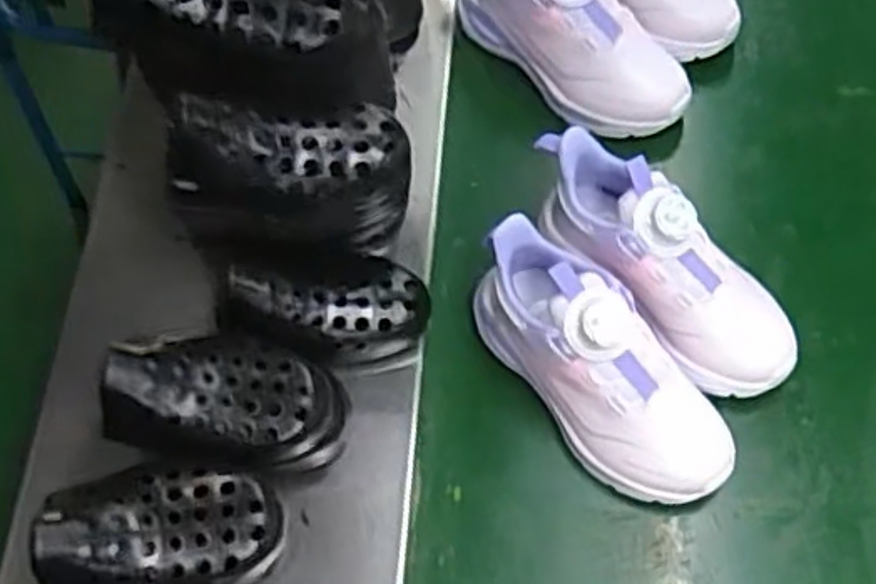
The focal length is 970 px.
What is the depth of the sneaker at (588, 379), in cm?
60.8
